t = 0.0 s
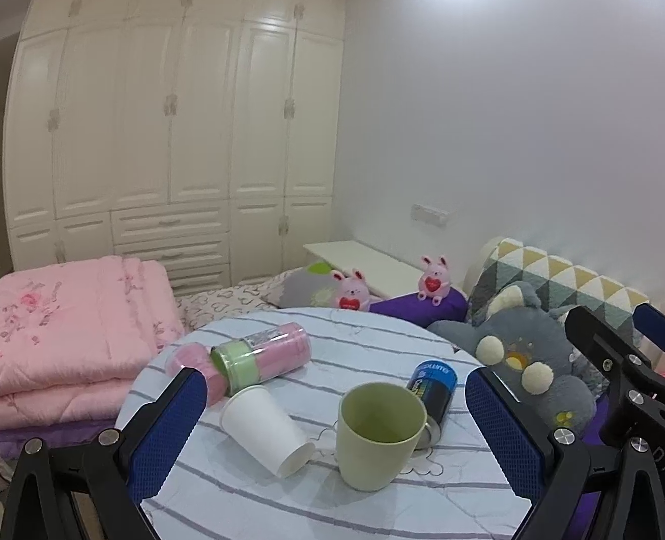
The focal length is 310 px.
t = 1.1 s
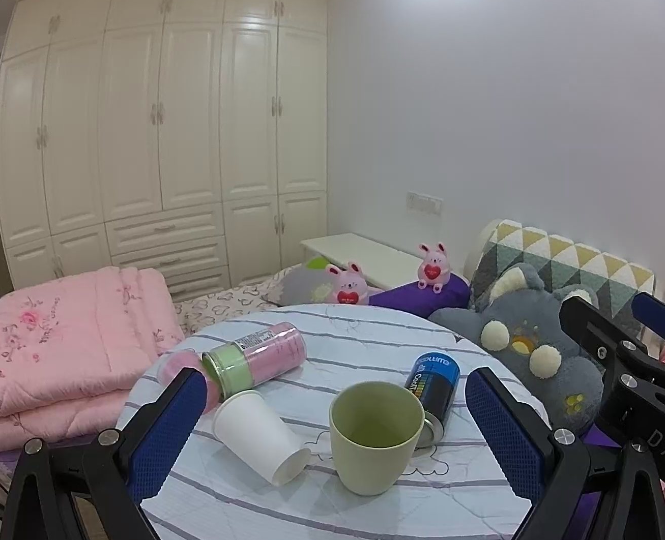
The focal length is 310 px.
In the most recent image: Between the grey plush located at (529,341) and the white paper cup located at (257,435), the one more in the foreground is the white paper cup.
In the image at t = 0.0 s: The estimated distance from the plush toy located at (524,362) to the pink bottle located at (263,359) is 74.0 centimetres.
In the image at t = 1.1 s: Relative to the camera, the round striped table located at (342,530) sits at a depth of 20.5 centimetres.
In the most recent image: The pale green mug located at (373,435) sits 28.1 centimetres from the camera.
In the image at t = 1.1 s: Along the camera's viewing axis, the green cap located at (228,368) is 35.4 centimetres out.
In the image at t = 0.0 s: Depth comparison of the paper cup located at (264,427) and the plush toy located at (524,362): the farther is the plush toy.
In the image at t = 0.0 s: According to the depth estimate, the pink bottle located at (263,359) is 38.9 centimetres from the camera.
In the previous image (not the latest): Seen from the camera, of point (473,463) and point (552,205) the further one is point (552,205).
